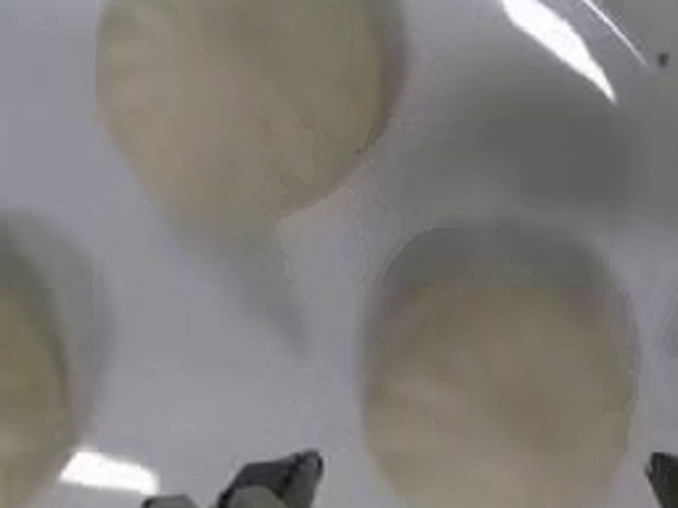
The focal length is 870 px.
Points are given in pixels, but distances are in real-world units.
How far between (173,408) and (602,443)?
13.4 cm

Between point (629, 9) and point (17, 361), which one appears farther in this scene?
point (629, 9)

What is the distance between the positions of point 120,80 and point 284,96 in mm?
46

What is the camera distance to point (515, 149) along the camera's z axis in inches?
10.47

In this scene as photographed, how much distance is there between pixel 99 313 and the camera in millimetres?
269

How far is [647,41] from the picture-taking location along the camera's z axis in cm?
27.5

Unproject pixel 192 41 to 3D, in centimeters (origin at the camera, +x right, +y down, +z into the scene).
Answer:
(-4.1, -6.1, 25.5)

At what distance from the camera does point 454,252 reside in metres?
0.269

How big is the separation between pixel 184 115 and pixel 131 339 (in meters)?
0.069

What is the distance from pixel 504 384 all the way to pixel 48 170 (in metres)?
0.152

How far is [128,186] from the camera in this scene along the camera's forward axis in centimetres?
26.9

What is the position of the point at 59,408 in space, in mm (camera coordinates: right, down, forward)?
(-78, 44, 256)

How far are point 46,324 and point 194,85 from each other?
3.27 inches

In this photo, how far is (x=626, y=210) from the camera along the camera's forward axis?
0.262 metres

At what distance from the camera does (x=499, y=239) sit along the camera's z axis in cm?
26.9

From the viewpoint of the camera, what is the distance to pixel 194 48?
0.255m

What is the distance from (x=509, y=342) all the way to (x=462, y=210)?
0.146 ft

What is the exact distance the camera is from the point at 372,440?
0.887 feet

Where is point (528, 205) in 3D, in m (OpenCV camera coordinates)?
(0.060, -0.015, 0.267)
